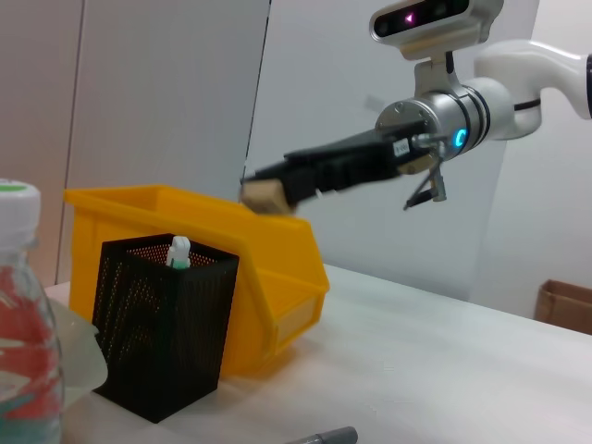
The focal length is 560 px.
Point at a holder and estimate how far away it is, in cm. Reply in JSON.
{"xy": [162, 324], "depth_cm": 37.5}
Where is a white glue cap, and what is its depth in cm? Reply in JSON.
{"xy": [178, 252], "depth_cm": 36.4}
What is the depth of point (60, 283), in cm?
61.7
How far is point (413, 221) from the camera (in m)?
0.878
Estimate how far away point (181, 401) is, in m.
0.405
